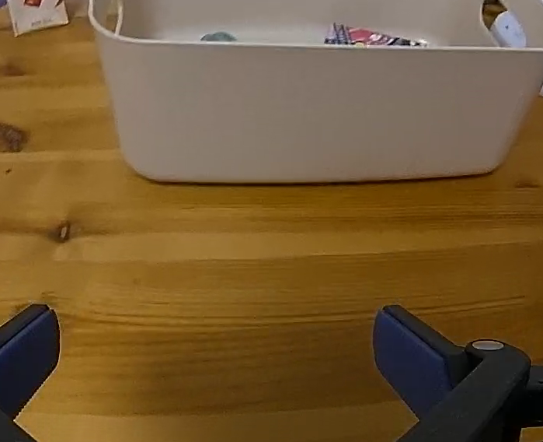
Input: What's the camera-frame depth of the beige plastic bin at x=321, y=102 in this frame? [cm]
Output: Roughly 30.9 centimeters
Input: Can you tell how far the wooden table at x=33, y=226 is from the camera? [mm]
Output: Roughly 341 millimeters
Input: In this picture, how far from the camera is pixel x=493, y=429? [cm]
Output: Roughly 8.2 centimeters
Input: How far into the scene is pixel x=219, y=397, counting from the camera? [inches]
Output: Roughly 11.1 inches
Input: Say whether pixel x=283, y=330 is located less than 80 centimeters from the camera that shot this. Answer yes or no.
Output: Yes
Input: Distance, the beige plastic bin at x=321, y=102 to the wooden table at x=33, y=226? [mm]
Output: Roughly 191 millimeters
